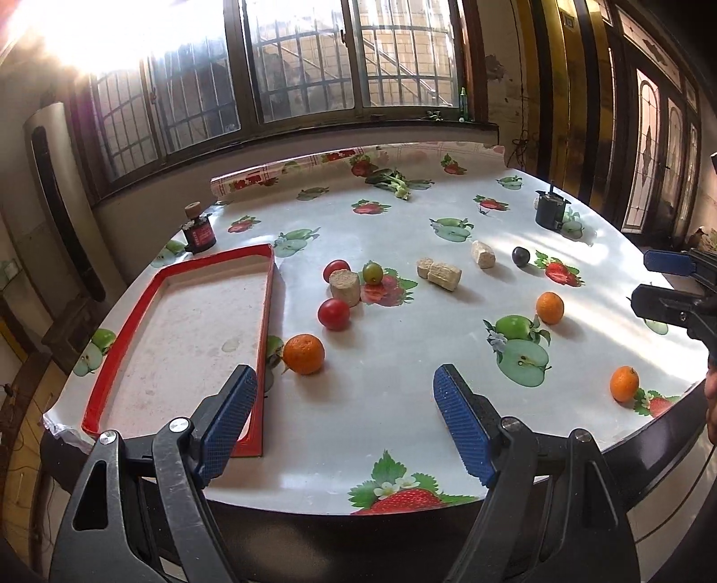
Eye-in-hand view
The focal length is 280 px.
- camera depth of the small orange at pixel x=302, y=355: 22.7 cm
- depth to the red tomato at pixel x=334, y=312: 27.0 cm
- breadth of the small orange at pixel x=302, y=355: 3.7 cm
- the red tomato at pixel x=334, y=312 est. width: 3.2 cm
